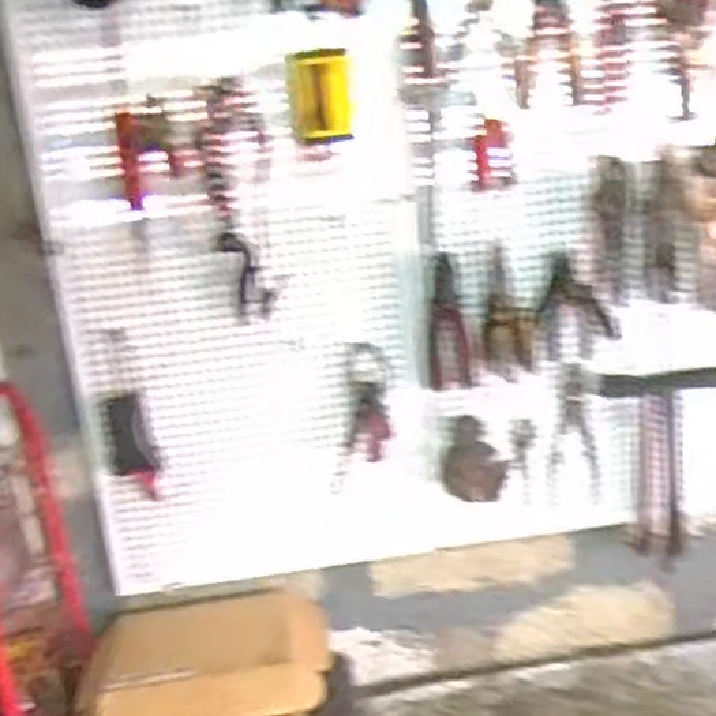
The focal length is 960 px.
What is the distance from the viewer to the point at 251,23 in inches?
51.25

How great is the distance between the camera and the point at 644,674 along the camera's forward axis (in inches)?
63.92

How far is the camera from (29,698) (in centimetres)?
145.9

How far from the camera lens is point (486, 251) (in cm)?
142.6

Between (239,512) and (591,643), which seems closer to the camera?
(239,512)

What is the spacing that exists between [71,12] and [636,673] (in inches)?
53.24

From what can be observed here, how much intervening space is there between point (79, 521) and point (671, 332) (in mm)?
987

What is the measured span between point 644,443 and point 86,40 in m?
1.02

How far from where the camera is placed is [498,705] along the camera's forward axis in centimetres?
160.6

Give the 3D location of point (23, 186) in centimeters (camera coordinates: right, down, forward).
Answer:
(-49.0, -25.3, 143.3)

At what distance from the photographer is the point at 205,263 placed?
54.68 inches

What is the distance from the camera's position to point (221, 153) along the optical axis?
52.38 inches

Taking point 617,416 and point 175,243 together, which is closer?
point 175,243

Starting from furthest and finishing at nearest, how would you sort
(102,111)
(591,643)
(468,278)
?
1. (591,643)
2. (468,278)
3. (102,111)

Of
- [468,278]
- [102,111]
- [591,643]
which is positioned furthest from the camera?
[591,643]

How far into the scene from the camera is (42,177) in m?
1.38

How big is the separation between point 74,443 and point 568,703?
0.91 meters

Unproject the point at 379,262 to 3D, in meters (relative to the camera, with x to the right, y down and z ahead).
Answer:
(0.033, -0.142, 1.428)

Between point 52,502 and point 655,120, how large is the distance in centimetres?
108.8

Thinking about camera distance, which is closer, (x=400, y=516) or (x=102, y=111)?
(x=102, y=111)

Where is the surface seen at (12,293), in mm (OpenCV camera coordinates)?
(-506, -95, 1438)

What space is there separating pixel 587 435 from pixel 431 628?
449mm

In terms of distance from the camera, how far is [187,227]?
4.493ft
